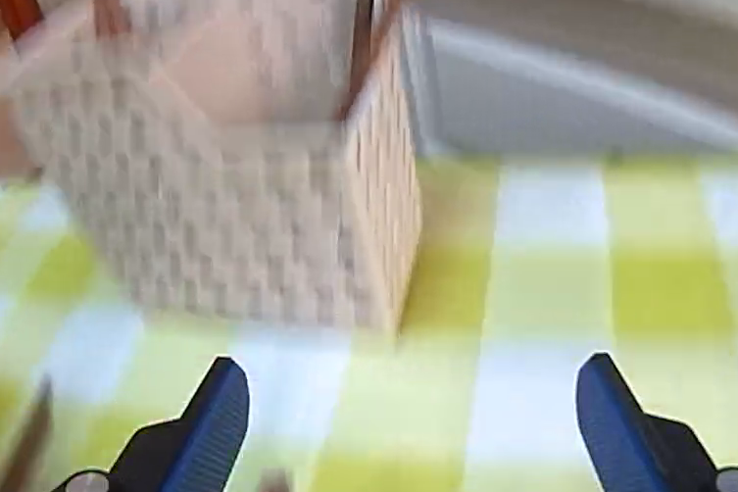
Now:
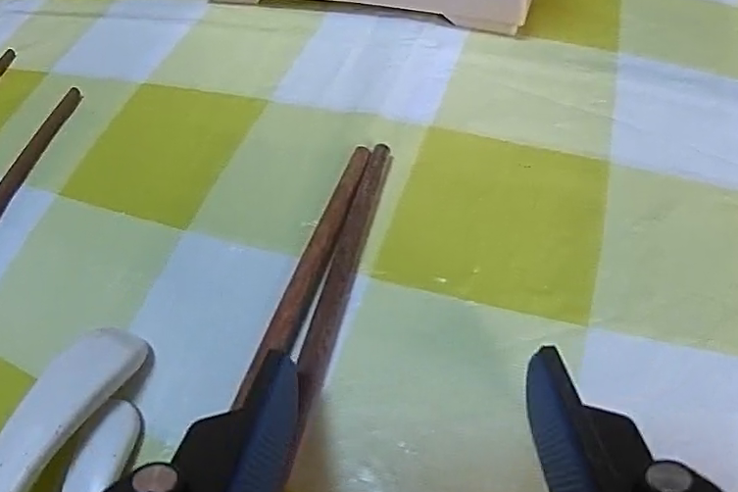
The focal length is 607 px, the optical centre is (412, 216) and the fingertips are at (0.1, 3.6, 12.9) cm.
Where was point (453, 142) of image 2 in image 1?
[341, 460]
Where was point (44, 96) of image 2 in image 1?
[27, 403]
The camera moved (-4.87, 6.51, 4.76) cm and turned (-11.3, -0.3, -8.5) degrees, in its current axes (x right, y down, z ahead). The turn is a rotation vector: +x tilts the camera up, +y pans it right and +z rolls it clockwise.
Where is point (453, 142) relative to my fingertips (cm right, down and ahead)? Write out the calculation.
Match in image 1: (341, 460)
Lens distortion: too large to triangulate
Estimated depth ≈ 18.2 cm
Right of the camera = (x - centre x) · depth / focal length = (453 - 412) · 18.2 / 607 = 1.2 cm
Down from the camera = (y - centre y) · depth / focal length = (142 - 216) · 18.2 / 607 = -2.2 cm
Offset = (right, down, depth) - fingertips = (1.2, -2.2, 18.2) - (0.1, 3.6, 12.9) = (1.1, -5.8, 5.3) cm
Would closing now pinch that exact spot? no
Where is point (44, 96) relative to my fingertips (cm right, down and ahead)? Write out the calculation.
Match in image 1: (27, 403)
Lens distortion: too large to triangulate
Estimated depth ≈ 21.2 cm
Right of the camera ≈ -15.1 cm
Down from the camera ≈ -4.9 cm
Offset = (right, down, depth) - fingertips = (-15.1, -4.9, 21.2) - (0.1, 3.6, 12.9) = (-15.2, -8.5, 8.3) cm
Would closing now pinch that exact spot? no
